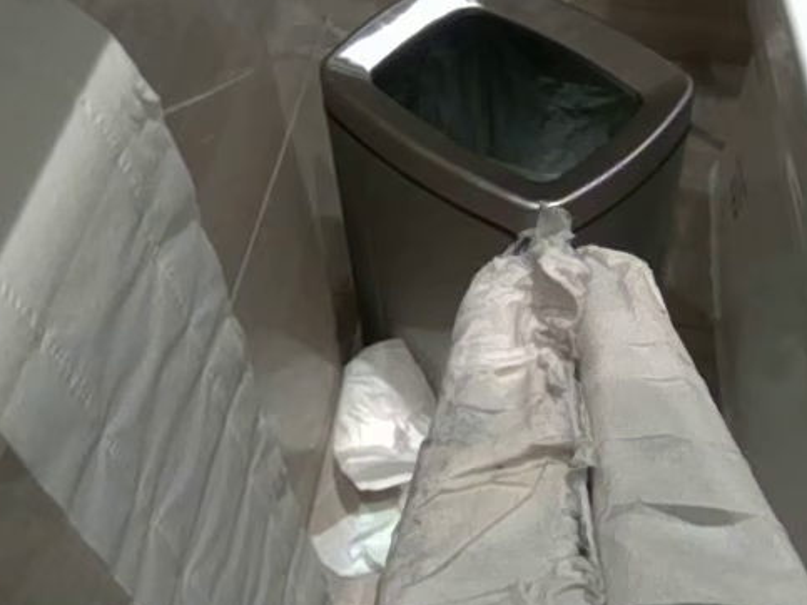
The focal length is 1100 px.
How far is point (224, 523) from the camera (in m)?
0.352
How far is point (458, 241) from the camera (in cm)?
71.4
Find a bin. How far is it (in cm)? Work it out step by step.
Location: (510, 109)
Opposite edges: (346, 229), (674, 63)
Span in the image = √((674 - 346)² + (229 - 63)²) = 368 px
Real span ≈ 25.4 cm
Distance = focal length × real span / span in the image = 1100 × 25.4 / 368 = 75.9 cm
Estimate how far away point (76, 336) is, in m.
0.248
